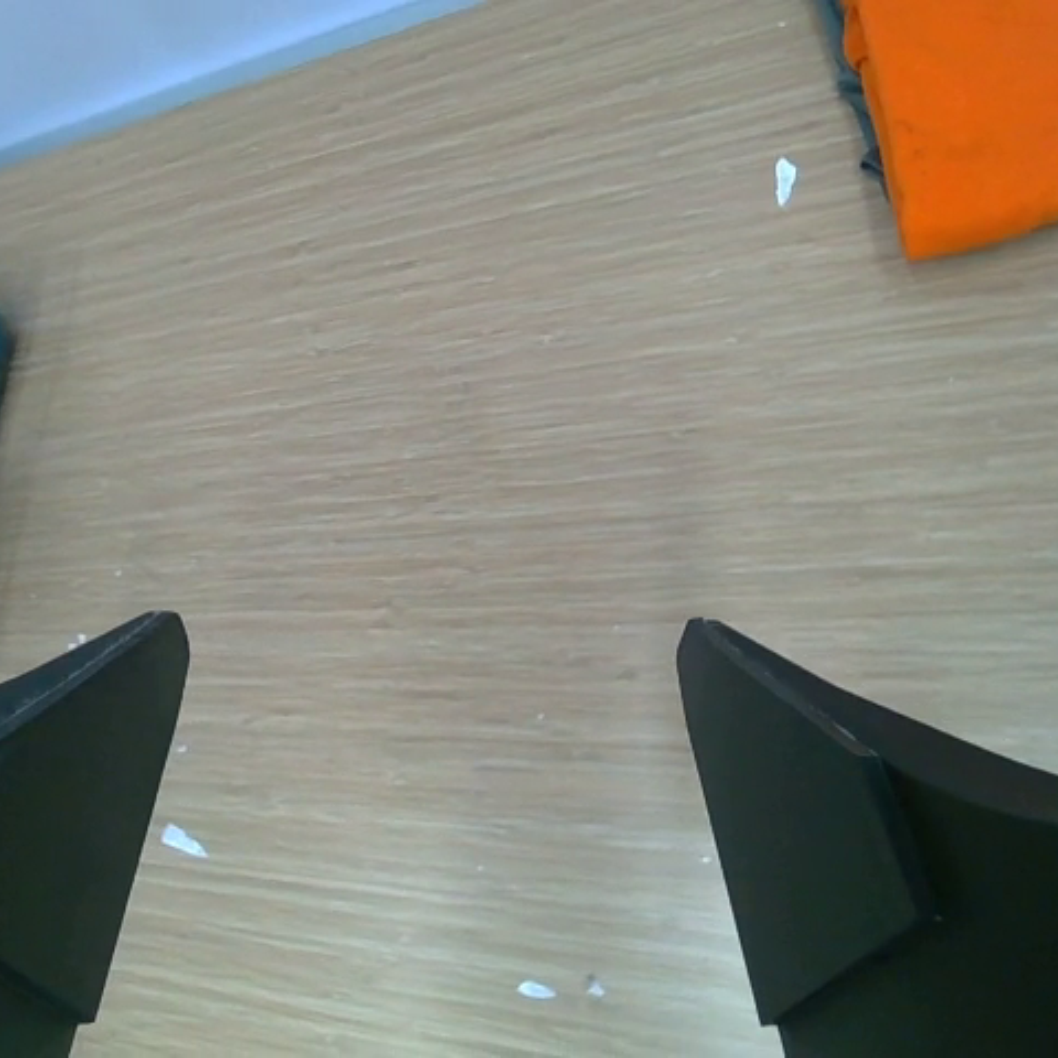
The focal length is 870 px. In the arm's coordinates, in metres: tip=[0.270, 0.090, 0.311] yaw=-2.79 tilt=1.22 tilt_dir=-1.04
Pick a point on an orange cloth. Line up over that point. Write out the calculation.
Orange cloth: pixel (1003, 100)
Going straight down, the gripper lands at: (706, 740)
Error right in the picture ≈ 0.158 m
Error up in the picture ≈ 0.265 m
Picture right, in the arm's axes = (cos(yaw), sin(yaw)) = (cos(-2.79), sin(-2.79)) = (-0.939, -0.344)
Picture up, in the arm's axes = (-sin(yaw), cos(yaw)) = (0.344, -0.939)
Move = error right · picture right + error up · picture up = 0.158 · (-0.939, -0.344) + 0.265 · (0.344, -0.939) = (-0.057, -0.303) m
Target = tip + move = (0.270, 0.090) + (-0.057, -0.303) = (0.213, -0.213) m
Length of the move = √((-0.057)² + (-0.303)²) = 0.308 m
Already lined up (within 0.02 m)? 0.308 ≥ 0.02, so no
